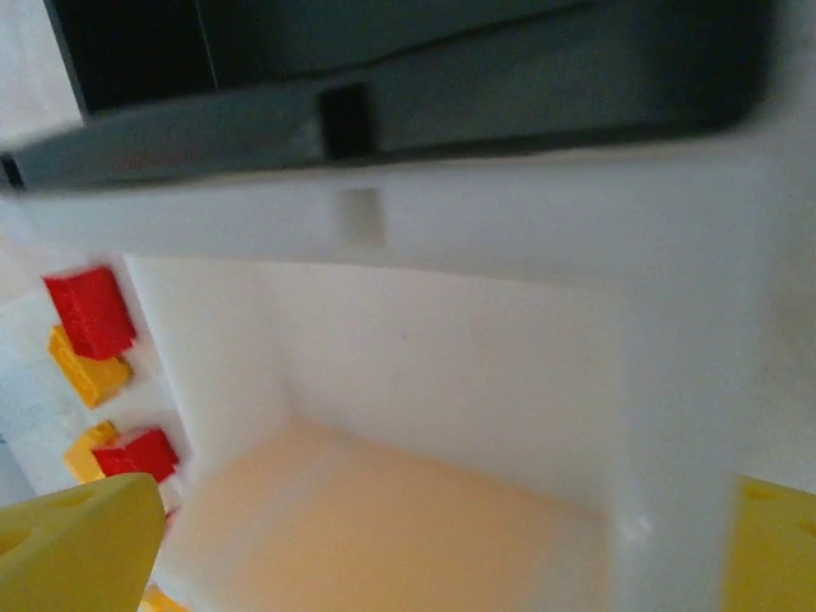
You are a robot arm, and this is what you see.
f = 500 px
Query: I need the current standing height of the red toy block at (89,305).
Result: 2.0 centimeters
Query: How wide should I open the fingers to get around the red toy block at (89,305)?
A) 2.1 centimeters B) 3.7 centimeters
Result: B) 3.7 centimeters
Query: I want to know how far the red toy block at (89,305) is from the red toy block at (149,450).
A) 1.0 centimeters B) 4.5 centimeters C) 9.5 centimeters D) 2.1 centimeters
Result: C) 9.5 centimeters
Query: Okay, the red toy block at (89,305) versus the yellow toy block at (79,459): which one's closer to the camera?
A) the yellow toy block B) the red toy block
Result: B) the red toy block
